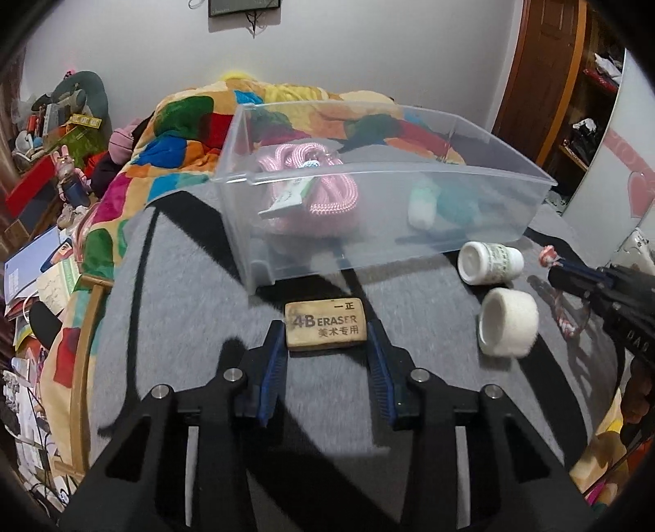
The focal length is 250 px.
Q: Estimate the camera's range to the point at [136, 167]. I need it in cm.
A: 40.1
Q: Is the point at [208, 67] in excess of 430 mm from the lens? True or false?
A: True
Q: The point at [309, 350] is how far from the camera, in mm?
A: 119
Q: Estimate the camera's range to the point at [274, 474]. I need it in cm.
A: 8.1
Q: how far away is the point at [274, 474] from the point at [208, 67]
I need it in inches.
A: 67.6
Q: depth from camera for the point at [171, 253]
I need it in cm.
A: 16.2
